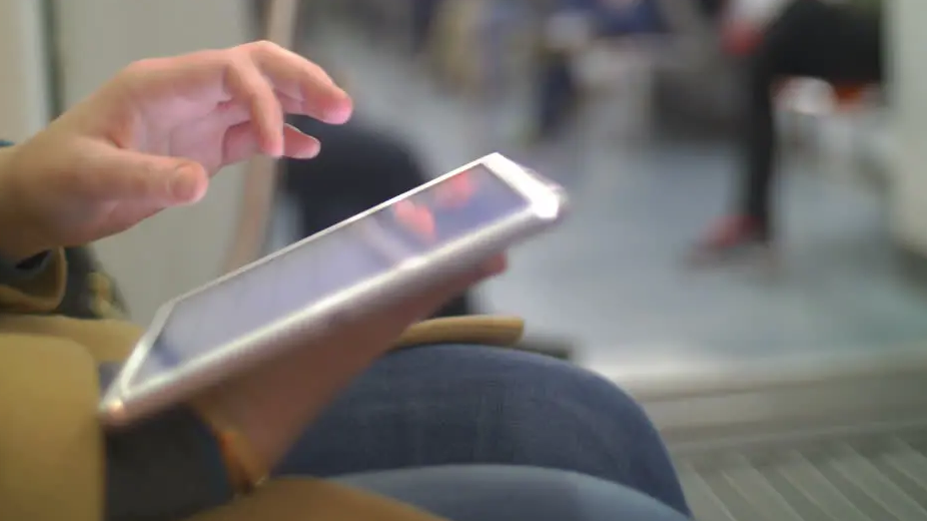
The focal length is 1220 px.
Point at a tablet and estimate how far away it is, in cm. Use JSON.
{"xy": [329, 281], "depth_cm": 58.8}
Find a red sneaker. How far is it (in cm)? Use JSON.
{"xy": [731, 237], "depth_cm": 272.5}
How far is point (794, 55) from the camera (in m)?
2.615
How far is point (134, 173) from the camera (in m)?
0.657
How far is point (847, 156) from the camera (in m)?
3.553
